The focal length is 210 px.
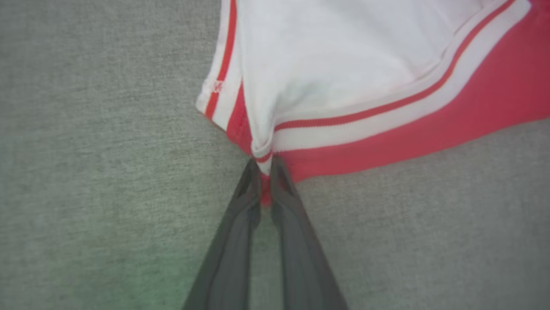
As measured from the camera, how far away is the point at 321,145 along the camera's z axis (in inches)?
3.91

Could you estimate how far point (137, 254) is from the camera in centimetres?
9.1

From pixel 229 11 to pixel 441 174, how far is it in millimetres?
131

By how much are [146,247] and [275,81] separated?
9.2 centimetres

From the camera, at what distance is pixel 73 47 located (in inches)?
3.70

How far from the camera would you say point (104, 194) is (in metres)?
0.091

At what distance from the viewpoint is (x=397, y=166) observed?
0.101 metres

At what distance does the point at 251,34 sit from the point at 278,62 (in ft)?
0.062

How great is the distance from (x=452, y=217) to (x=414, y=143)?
0.136 ft

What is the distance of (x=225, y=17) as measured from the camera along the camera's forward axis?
9.9 centimetres

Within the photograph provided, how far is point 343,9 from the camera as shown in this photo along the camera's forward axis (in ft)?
0.329

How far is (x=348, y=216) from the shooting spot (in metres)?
0.098

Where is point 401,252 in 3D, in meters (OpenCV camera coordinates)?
(0.060, 0.046, 0.100)

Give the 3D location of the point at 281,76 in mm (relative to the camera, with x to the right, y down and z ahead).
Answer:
(3, -36, 96)

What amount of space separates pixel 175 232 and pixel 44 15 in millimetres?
126

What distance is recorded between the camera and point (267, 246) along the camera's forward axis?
95 mm

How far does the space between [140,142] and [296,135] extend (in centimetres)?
7.0

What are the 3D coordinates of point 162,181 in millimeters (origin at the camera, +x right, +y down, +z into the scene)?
(-49, 11, 93)
